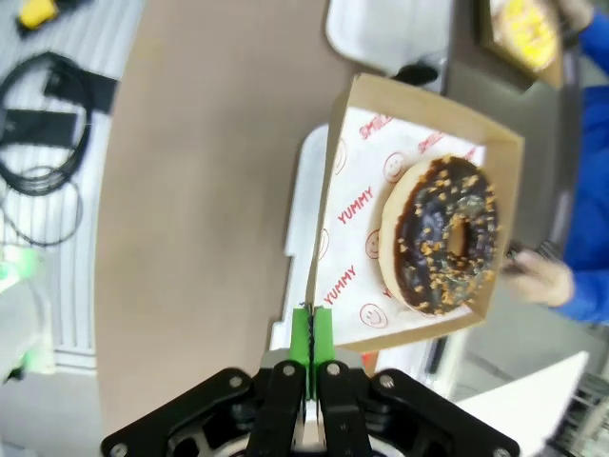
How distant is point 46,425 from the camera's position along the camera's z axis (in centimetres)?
90.3

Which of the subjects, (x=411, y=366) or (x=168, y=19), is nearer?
(x=168, y=19)

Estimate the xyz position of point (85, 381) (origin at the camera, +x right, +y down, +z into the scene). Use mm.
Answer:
(-767, 509, 955)

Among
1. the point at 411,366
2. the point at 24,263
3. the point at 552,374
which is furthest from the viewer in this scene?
the point at 552,374

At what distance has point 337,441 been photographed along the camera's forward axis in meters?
0.072

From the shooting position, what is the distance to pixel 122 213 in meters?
0.387

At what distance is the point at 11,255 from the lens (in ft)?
1.417

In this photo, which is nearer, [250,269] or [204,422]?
[204,422]

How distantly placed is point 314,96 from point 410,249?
1.142ft

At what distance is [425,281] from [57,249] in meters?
0.570

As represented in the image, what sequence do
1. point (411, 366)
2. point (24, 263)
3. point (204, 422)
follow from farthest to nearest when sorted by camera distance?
point (411, 366), point (24, 263), point (204, 422)

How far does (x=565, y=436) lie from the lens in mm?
2895

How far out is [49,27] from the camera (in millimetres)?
393

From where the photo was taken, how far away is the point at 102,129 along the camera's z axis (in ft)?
1.541

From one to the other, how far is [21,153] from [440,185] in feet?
1.986

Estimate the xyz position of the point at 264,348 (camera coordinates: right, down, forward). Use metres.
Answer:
(-0.061, 0.169, 0.494)

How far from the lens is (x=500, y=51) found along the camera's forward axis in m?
0.305

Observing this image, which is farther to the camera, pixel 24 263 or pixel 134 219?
pixel 24 263

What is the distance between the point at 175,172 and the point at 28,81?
0.350 meters

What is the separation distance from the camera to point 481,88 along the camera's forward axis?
0.312 metres

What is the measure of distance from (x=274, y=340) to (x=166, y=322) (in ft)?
0.503

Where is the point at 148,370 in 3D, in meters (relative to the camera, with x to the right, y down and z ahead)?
(-0.223, 0.194, 0.432)

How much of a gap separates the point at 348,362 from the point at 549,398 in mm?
1542
